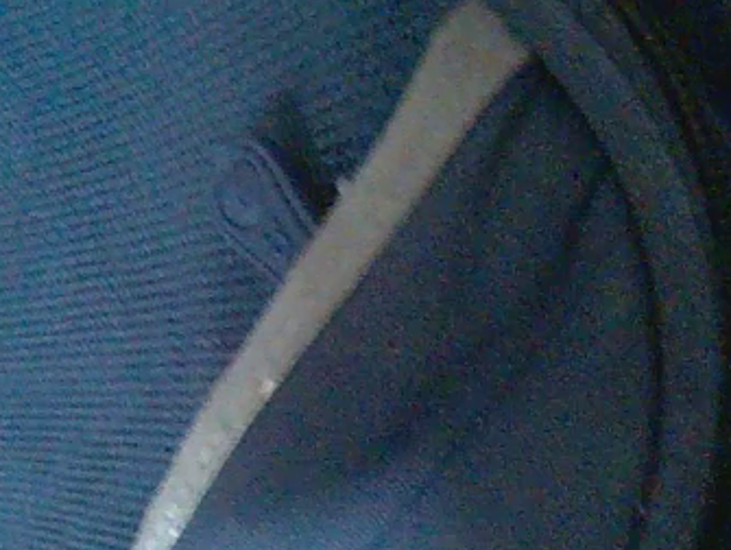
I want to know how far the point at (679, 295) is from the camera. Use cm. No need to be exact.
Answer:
8 centimeters.
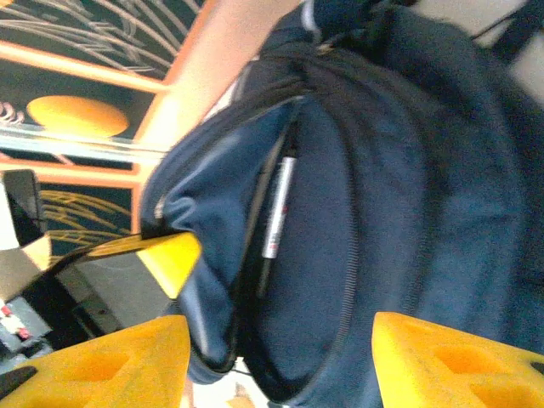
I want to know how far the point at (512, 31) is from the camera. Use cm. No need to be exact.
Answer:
23 centimeters.
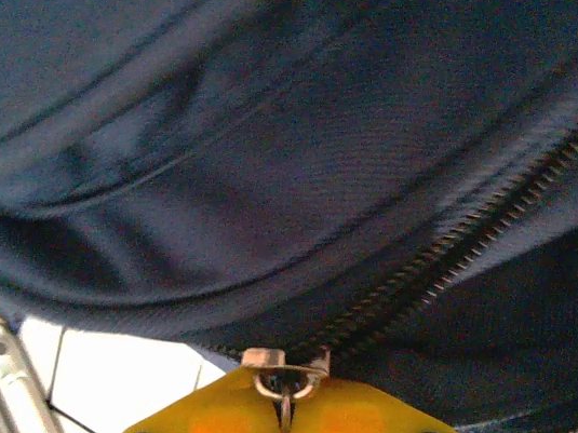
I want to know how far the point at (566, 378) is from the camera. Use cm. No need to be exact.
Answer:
12 centimeters.
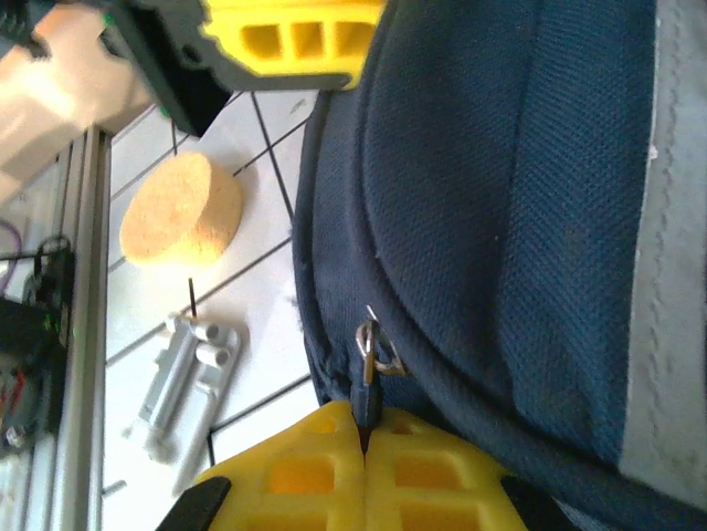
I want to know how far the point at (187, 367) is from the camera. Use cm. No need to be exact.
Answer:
28 centimeters.
